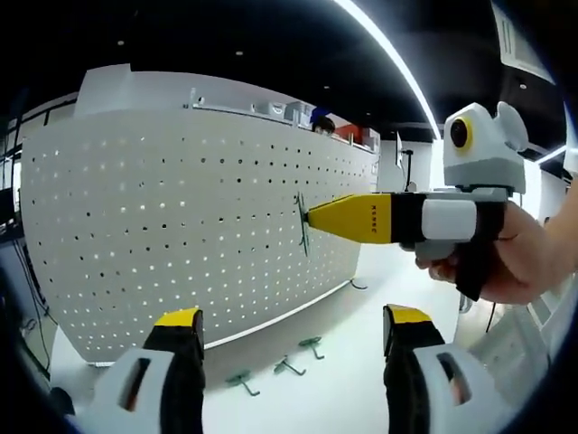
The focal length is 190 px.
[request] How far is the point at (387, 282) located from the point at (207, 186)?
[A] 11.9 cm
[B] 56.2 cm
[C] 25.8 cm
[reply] [B] 56.2 cm
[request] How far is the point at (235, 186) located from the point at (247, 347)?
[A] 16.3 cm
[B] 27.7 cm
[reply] [B] 27.7 cm
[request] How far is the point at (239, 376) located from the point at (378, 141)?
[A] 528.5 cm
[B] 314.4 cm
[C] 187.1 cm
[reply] [A] 528.5 cm
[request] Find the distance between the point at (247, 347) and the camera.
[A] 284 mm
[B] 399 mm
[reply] [A] 284 mm
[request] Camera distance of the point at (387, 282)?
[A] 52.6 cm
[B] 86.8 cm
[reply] [A] 52.6 cm
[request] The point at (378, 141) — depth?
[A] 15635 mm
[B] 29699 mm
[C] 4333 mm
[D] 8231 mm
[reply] [C] 4333 mm
